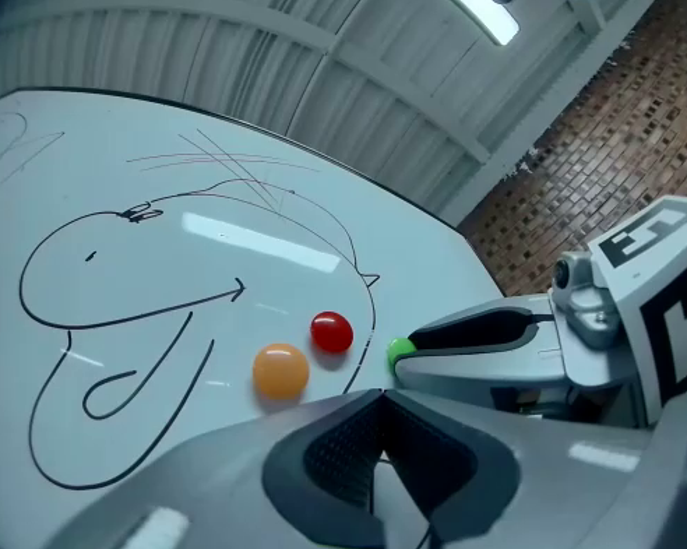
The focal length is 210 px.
Give me the range from the camera to the green magnet. Tell me briefly.
I'd estimate 0.14 metres.

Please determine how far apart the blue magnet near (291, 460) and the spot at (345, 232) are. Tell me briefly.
The camera can't see the blue magnet from here.

